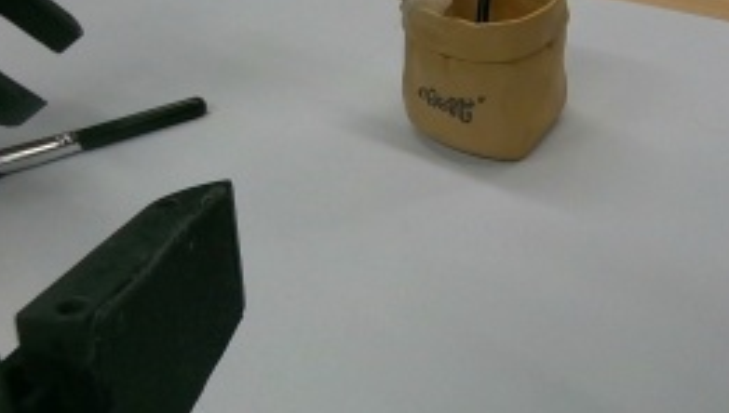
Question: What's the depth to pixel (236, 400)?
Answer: ~23.0 centimeters.

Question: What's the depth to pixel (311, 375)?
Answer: ~23.1 centimeters.

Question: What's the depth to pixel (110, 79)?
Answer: ~43.7 centimeters.

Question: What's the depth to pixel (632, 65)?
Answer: ~33.7 centimeters.

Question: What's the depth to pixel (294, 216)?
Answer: ~29.8 centimeters.

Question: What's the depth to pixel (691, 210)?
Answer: ~24.9 centimeters.

